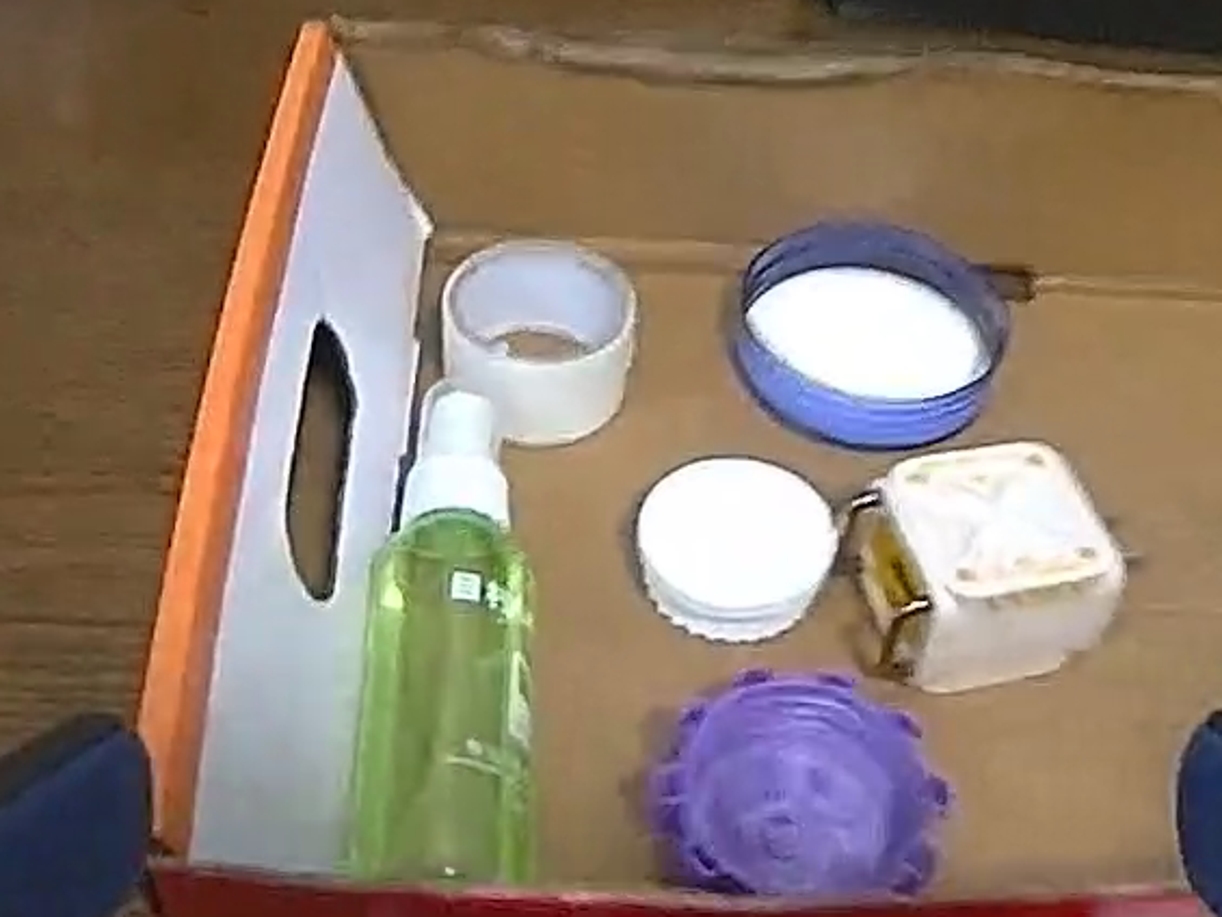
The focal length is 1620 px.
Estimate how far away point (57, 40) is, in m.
0.49
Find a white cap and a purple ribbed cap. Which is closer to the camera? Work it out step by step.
White cap: at (736, 543), depth ≈ 33.4 cm
Purple ribbed cap: at (790, 792), depth ≈ 28.2 cm
Comparison: 28.2 < 33.4
Closer: purple ribbed cap
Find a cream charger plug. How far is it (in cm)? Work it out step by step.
Location: (995, 576)
Edges: (865, 603), (1106, 527)
Size in the image = √((1106 - 865)² + (603 - 527)²) = 253 px
Physical size ≈ 5.2 cm
Distance = focal length × physical size / size in the image = 1620 × 5.2 / 253 = 33.3 cm
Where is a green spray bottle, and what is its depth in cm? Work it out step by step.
Location: (448, 684)
Edges: (364, 629), (528, 640)
Size in the image = √((528 - 364)² + (640 - 629)²) = 164 px
Physical size ≈ 3.1 cm
Distance = focal length × physical size / size in the image = 1620 × 3.1 / 164 = 30.6 cm
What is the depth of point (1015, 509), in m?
0.33
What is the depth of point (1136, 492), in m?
0.38
